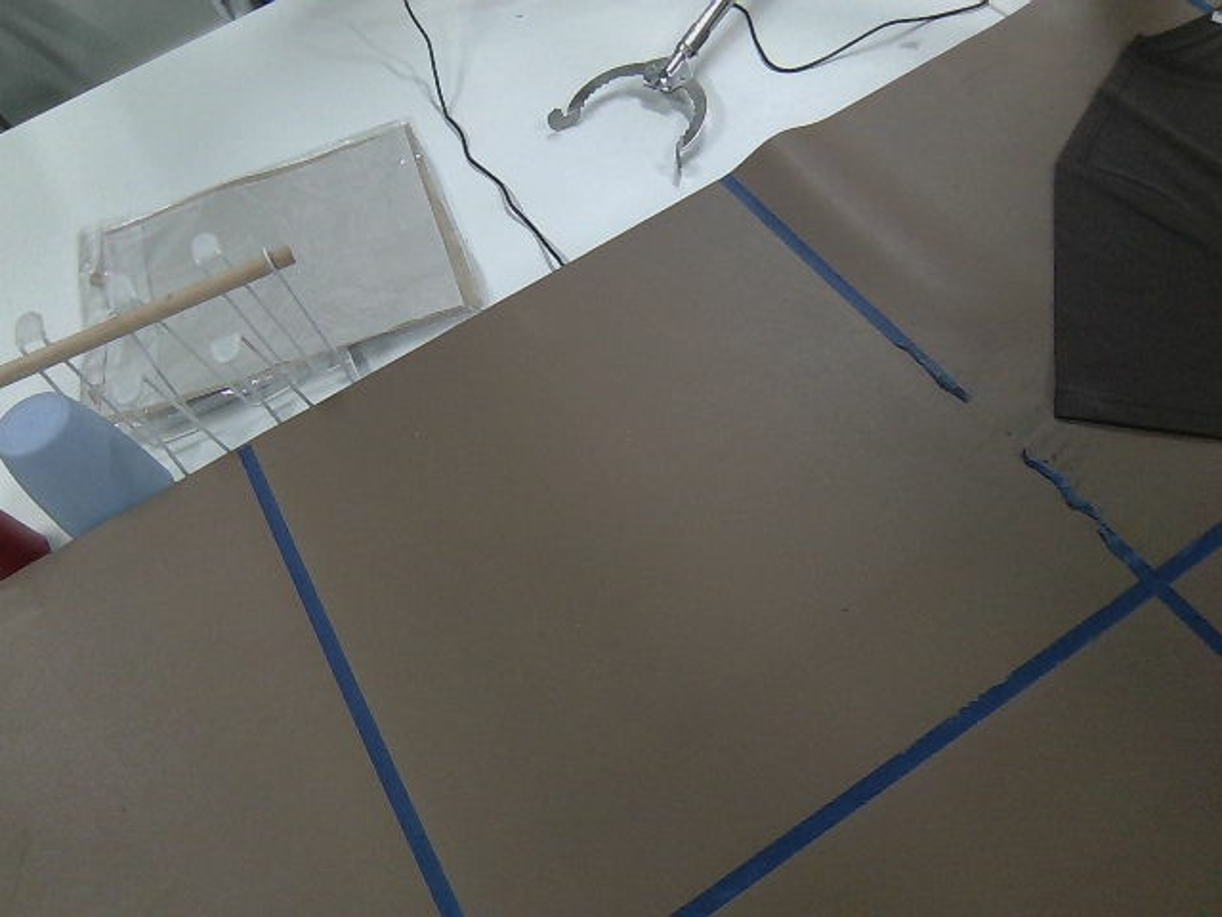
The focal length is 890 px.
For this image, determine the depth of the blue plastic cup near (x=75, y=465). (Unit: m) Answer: 0.591m.
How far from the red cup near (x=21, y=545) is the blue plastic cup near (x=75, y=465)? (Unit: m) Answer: 0.096m.
